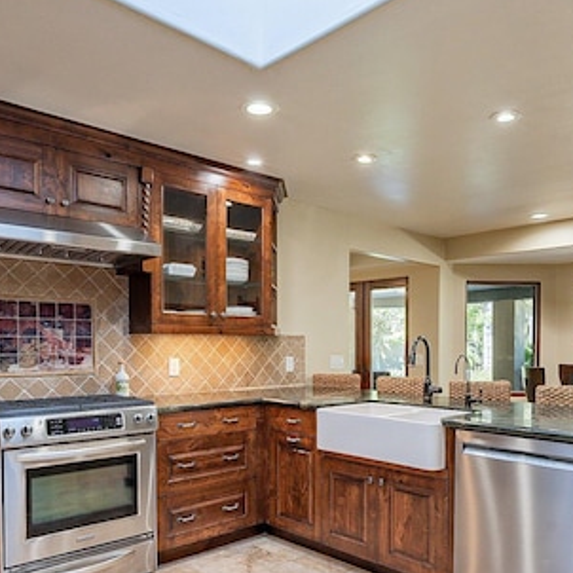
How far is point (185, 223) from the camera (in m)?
3.428
